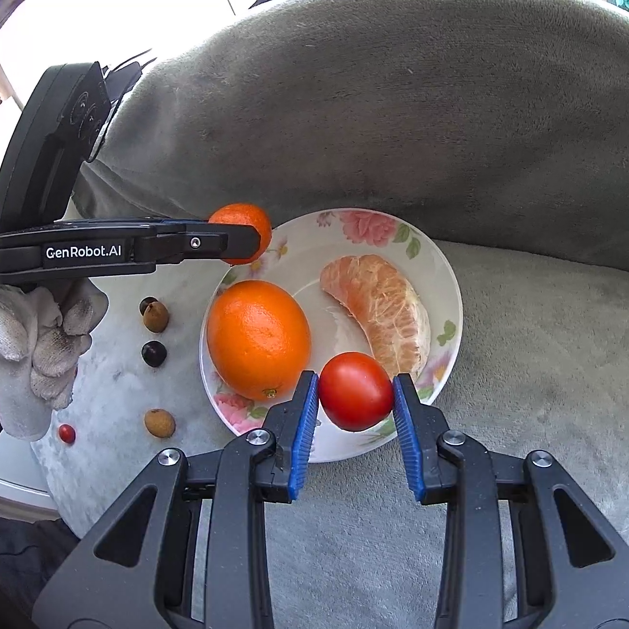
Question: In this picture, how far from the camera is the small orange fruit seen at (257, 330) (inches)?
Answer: It's about 6.0 inches away.

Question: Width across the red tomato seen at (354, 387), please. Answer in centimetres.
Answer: 2.8 centimetres or so.

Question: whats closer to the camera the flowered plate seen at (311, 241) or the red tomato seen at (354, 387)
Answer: The red tomato, it seems.

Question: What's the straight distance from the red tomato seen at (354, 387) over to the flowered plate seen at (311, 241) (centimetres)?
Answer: Close to 14.8 centimetres.

